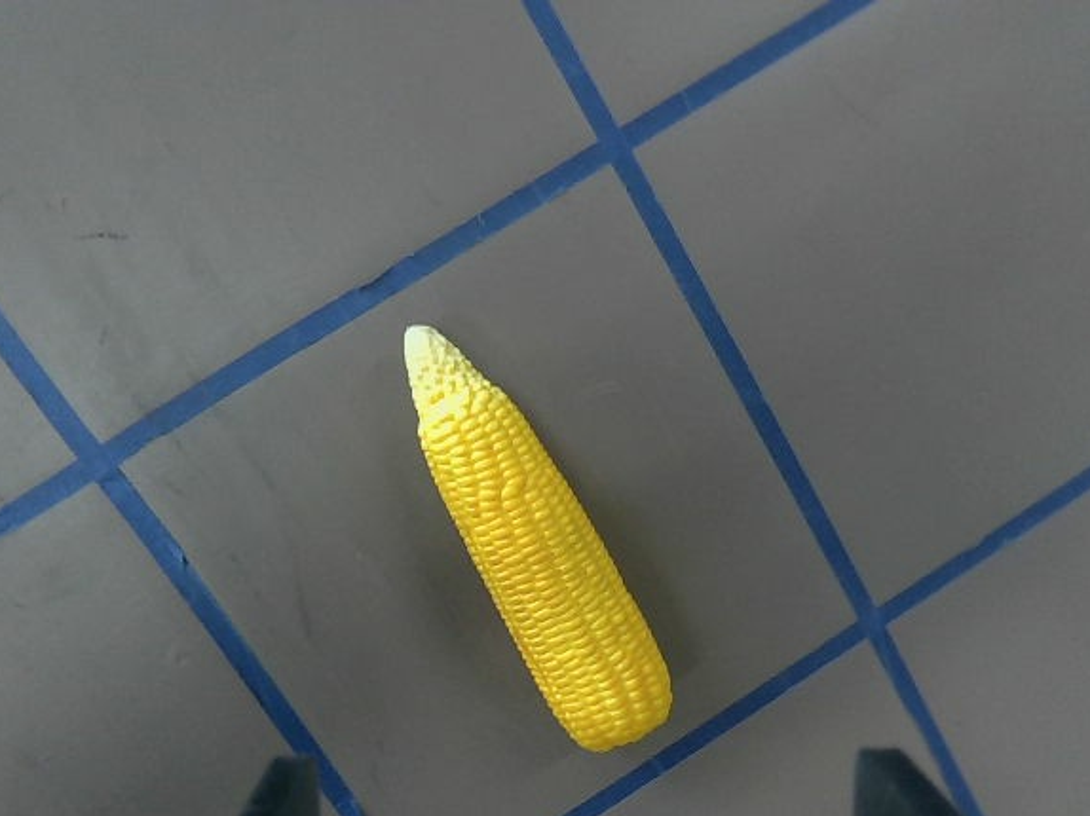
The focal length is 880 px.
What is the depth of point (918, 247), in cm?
37.8
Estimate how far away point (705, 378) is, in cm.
37.2
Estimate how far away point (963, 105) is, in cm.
37.2
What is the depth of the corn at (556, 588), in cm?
33.8
